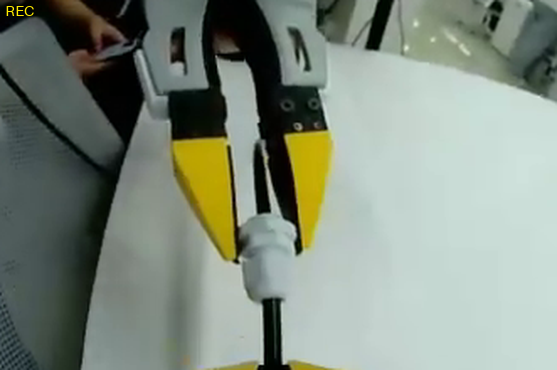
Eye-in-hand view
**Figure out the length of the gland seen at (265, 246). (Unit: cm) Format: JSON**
{"answer_cm": 3.0}

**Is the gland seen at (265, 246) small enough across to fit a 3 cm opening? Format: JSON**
{"answer": true}

